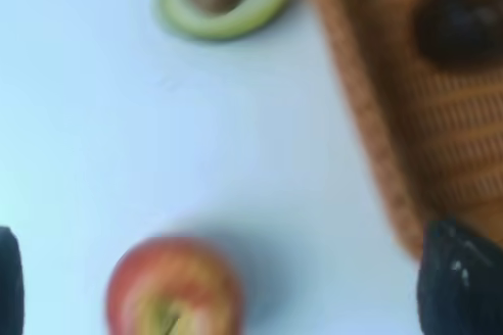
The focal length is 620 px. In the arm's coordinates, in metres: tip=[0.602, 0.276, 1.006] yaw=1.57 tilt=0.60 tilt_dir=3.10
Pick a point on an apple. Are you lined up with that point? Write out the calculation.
Apple: at (175, 289)
Going straight down, the gripper lands at: (191, 226)
Error right in the picture ≈ -0.010 m
Error up in the picture ≈ -0.031 m
Picture right, in the arm's axes = (cos(yaw), sin(yaw)) = (cos(1.57), sin(1.57)) = (0.001, 1.000)
Picture up, in the arm's axes = (-sin(yaw), cos(yaw)) = (-1.000, 0.001)
Move = error right * picture right + error up * picture up = -0.010 * (0.001, 1.000) + (-0.031) * (-1.000, 0.001) = (0.031, -0.010) m
Goal = tip + move = (0.602, 0.276) + (0.031, -0.010) = (0.633, 0.266) m
Length of the move = sqrt(0.031^2 + (-0.010)^2) = 0.033 m
Lined up (within 0.02 m)? 0.033 >= 0.02, so no
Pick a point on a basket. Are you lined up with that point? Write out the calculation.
Basket: at (332, 18)
Going straight down, the gripper lands at: (191, 226)
Error right in the picture ≈ 0.079 m
Error up in the picture ≈ 0.114 m
Picture right, in the arm's axes = (cos(yaw), sin(yaw)) = (cos(1.57), sin(1.57)) = (0.001, 1.000)
Picture up, in the arm's axes = (-sin(yaw), cos(yaw)) = (-1.000, 0.001)
Move = error right * picture right + error up * picture up = 0.079 * (0.001, 1.000) + 0.114 * (-1.000, 0.001) = (-0.114, 0.079) m
Goal = tip + move = (0.602, 0.276) + (-0.114, 0.079) = (0.488, 0.355) m
Length of the move = sqrt((-0.114)^2 + 0.079^2) = 0.139 m
Lined up (within 0.02 m)? 0.139 >= 0.02, so no
